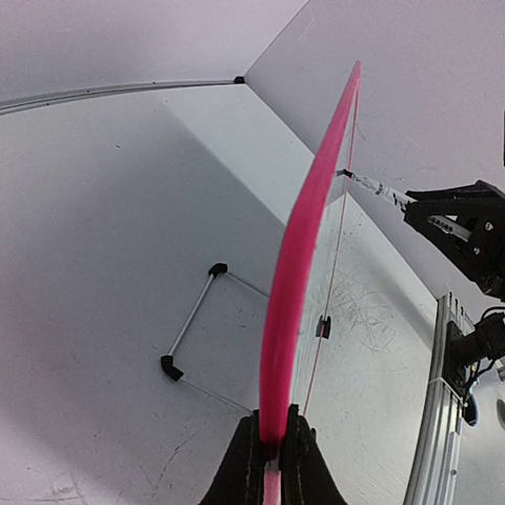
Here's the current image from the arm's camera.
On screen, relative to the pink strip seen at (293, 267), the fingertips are lower.
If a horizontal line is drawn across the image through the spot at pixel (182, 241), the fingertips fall below it.
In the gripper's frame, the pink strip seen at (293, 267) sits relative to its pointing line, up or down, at 55 mm up.
